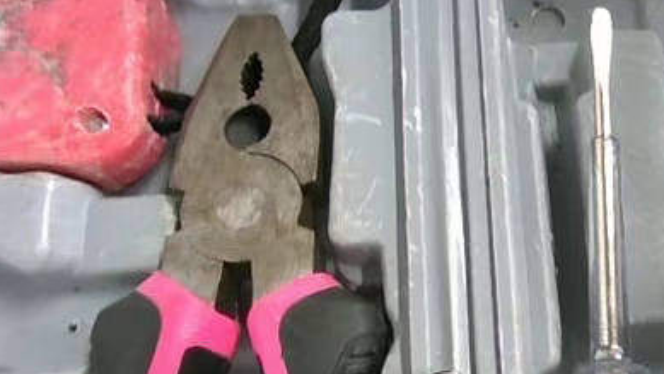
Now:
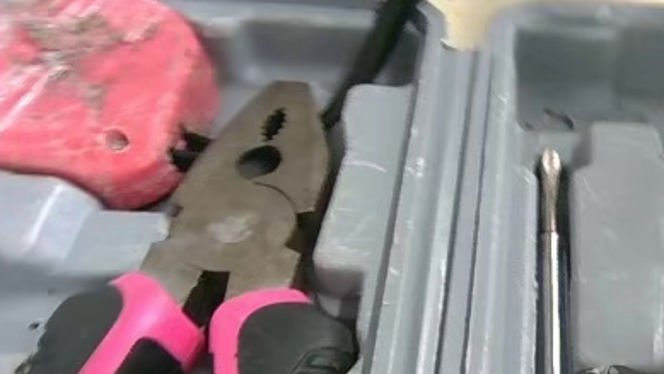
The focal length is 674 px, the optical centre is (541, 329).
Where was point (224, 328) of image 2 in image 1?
[263, 330]
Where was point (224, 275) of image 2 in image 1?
[246, 264]
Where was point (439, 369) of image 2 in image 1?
[472, 343]
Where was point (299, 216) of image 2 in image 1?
[304, 187]
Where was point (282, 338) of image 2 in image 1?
[320, 334]
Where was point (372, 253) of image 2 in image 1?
[387, 224]
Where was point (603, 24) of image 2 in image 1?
out of view
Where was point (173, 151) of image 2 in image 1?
[152, 118]
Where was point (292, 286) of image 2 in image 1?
[315, 268]
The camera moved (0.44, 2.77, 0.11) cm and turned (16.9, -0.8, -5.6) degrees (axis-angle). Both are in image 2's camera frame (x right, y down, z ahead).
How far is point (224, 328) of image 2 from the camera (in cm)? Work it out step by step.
In image 1: (263, 330)
Lens distortion: small
Corrected for the turn = (263, 330) rotated by (-16.9, 0.8, 5.6) degrees = (255, 506)
Disparity in y = 506 - 328 = 178 px
Pixels from centre = 506 - 329 = 177 px
Depth = (focal length · move down - pixels from centre · move ahead) / disparity = (674 · 2.77 - 177 · 0.11) / 178 = (1866.98 - 19.47) / 178 = 1847.51 / 178 = 10.4 cm
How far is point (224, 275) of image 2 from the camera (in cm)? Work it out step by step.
In image 1: (246, 264)
Lens distortion: small
Corrected for the turn = (246, 264) rotated by (-16.9, 0.8, 5.6) degrees = (253, 436)
Disparity in y = 436 - 275 = 161 px
Pixels from centre = 436 - 329 = 107 px
Depth = (focal length · move down - pixels from centre · move ahead) / disparity = (674 · 2.77 - 107 · 0.11) / 161 = (1866.98 - 11.77) / 161 = 1855.21 / 161 = 11.5 cm
